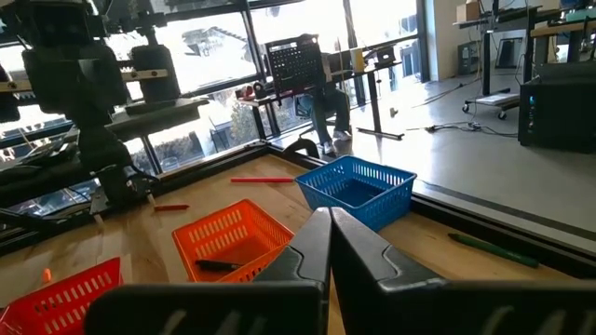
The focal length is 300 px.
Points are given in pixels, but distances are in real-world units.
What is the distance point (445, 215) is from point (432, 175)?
80.71 inches

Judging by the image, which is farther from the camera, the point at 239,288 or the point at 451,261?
the point at 451,261

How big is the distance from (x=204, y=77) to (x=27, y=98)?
3401 millimetres

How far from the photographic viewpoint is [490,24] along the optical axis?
9.417 ft

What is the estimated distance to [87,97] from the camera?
12.25 inches

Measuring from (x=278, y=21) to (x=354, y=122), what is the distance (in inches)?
60.81

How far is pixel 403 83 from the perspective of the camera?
505.0 centimetres

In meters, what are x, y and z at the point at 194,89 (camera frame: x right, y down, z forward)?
(-1.254, -0.892, 3.403)

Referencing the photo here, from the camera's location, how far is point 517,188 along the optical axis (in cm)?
188.2

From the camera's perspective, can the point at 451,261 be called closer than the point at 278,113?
Yes

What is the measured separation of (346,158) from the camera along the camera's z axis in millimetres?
514

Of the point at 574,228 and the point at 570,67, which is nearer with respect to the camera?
the point at 574,228

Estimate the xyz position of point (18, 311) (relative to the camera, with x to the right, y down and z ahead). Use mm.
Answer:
(-303, 151, 316)

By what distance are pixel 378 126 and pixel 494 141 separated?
1.21 meters

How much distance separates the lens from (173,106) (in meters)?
1.12

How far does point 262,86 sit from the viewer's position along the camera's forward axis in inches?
98.71

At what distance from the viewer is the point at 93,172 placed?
627 mm

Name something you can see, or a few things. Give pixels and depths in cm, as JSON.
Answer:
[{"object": "dark pen", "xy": [216, 265], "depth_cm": 38.9}, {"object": "orange bin", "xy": [228, 236], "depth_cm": 43.4}]
